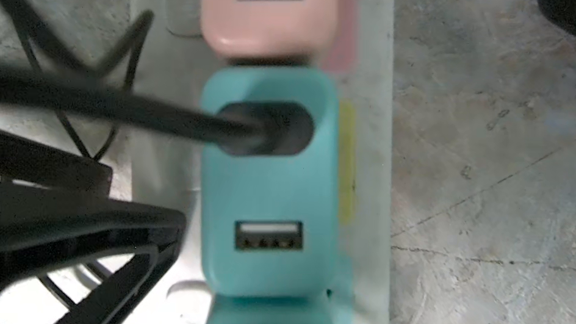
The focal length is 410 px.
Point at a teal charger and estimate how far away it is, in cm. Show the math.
Position in the image: (270, 197)
Opposite edges: (200, 182), (337, 181)
Apparent size = √((337 - 200)² + (182 - 181)²) = 137 px
Physical size ≈ 2.4 cm
Depth = focal length × physical size / apparent size = 410 × 2.4 / 137 = 7.2 cm
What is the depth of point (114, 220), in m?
0.087
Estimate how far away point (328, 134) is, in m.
0.072
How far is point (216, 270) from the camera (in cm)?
7.3
